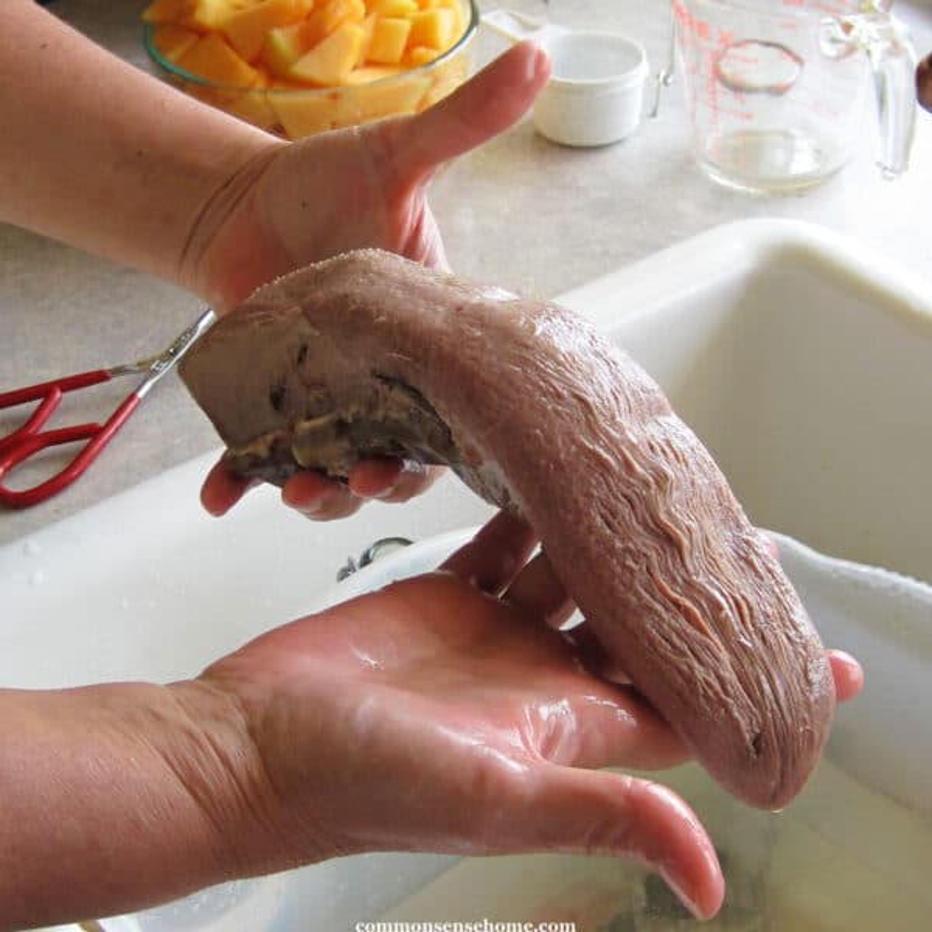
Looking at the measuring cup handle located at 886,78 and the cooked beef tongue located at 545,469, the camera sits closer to the cooked beef tongue.
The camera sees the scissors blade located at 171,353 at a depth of 78.3 cm.
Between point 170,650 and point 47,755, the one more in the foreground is point 47,755.
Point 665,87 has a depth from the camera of 98.1 cm.
